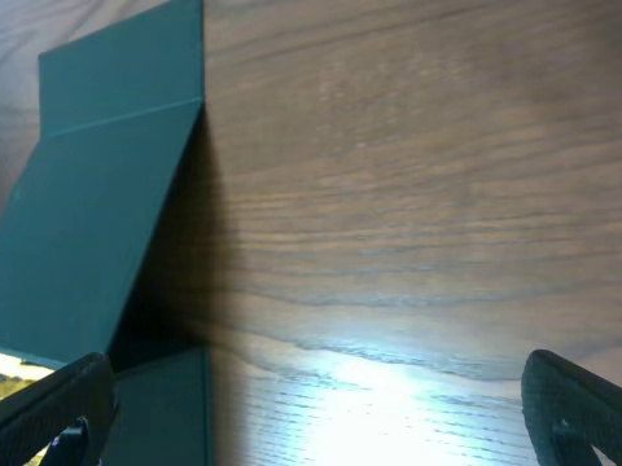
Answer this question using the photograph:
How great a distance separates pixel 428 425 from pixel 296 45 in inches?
8.72

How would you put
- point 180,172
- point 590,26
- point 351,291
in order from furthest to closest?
point 180,172
point 351,291
point 590,26

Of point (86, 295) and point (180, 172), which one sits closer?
point (86, 295)

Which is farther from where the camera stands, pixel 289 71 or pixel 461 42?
pixel 289 71

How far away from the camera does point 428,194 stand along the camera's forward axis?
0.210 meters

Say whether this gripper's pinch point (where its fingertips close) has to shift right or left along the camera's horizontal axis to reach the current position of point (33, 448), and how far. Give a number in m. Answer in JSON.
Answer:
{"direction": "left", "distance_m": 0.047}

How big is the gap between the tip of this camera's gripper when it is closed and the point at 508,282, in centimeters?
13.4

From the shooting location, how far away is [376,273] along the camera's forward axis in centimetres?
22.4

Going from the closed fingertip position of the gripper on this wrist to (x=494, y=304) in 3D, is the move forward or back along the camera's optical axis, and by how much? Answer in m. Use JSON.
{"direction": "forward", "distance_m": 0.101}

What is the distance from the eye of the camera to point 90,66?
344mm

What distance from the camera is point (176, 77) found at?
0.967 ft

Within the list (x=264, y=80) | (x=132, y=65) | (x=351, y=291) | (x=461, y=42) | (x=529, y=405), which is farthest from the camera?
(x=132, y=65)

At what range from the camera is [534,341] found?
18.8cm

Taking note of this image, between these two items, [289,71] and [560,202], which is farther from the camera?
[289,71]

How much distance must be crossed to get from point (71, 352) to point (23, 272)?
98mm

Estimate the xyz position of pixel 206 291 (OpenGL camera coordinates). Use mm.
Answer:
(-70, -40, -284)

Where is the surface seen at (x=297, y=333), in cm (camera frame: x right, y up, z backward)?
(-0.8, -5.9, -24.9)

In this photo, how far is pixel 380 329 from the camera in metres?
0.224

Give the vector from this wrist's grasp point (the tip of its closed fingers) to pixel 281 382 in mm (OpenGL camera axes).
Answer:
(-18, -56, -161)

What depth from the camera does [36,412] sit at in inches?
2.80

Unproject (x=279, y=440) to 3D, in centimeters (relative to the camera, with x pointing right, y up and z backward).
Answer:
(-1.9, -12.7, -25.7)

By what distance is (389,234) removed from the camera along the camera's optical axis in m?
0.220

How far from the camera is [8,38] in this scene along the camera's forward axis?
1.350 feet

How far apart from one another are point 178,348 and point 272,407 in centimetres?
7.2

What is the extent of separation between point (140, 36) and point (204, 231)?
15.9 cm

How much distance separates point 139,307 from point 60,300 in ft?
0.224

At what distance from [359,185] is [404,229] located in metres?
0.035
